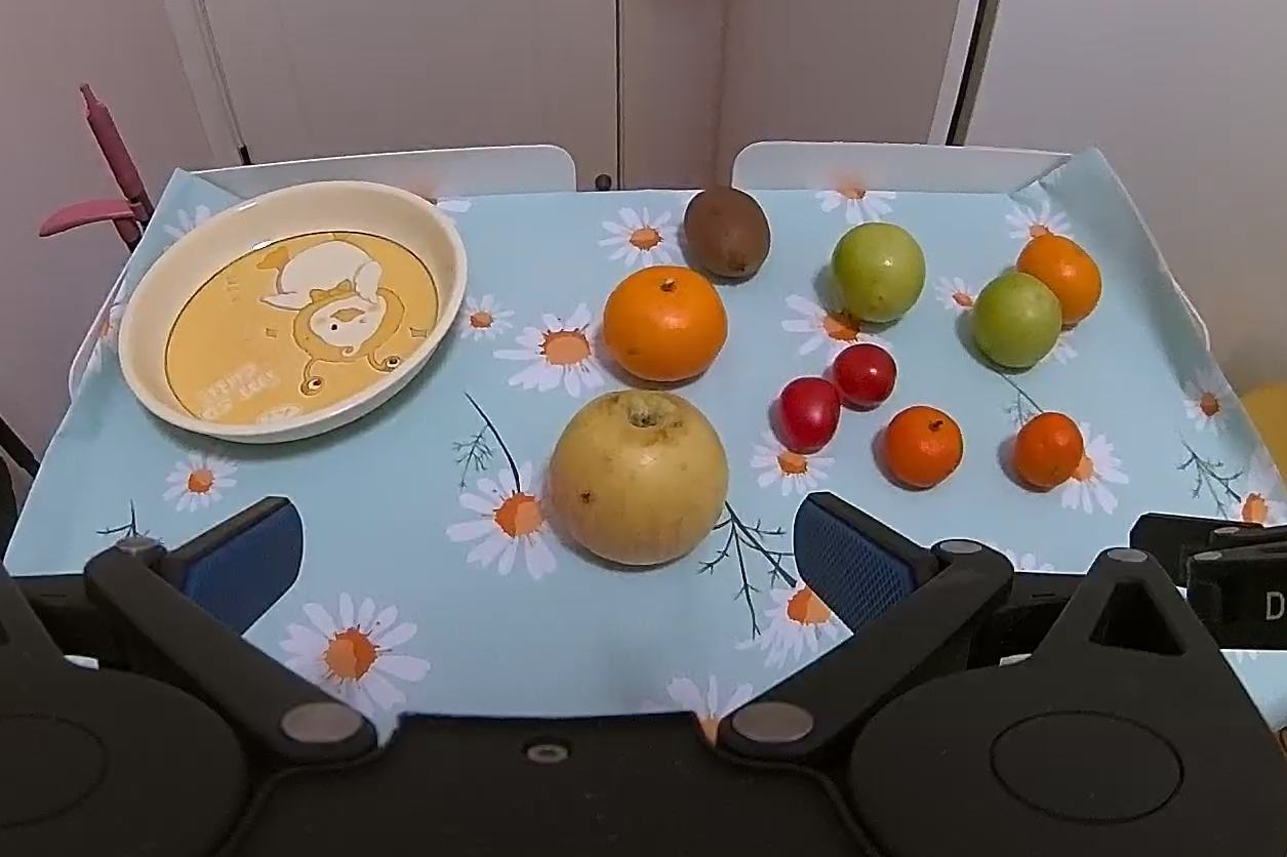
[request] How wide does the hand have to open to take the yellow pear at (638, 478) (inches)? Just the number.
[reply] 2.9
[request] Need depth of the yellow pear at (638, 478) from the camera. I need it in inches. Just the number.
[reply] 11.2
